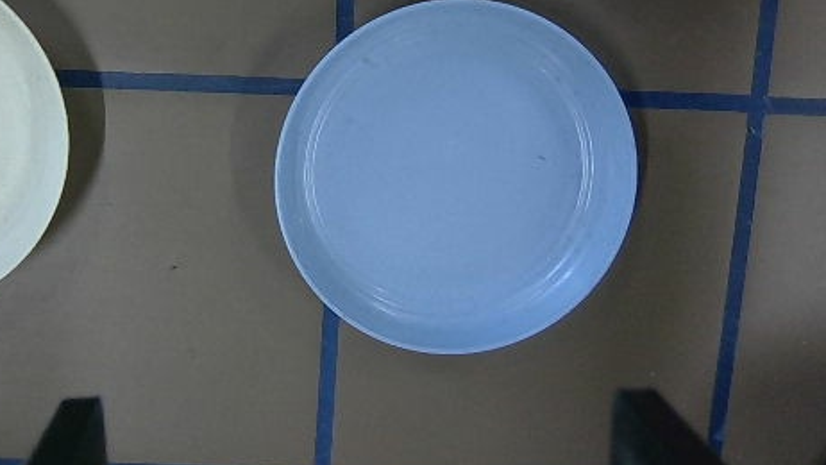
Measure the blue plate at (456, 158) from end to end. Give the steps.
True span ≈ 20.0 cm
Endpoints: (276, 177), (635, 177)
Span in the image = 635 − 276 = 359 px
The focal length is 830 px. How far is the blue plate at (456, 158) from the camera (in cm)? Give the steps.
Distance from the camera = focal length × true span / span in the image = 830 × 20.0 / 359 = 46.2 cm
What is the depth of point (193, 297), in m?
0.496
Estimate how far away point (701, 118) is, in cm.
48.0
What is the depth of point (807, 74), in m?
0.476
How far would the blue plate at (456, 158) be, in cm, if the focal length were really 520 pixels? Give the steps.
Distance from the camera = focal length × true span / span in the image = 520 × 20.0 / 359 = 29.0 cm
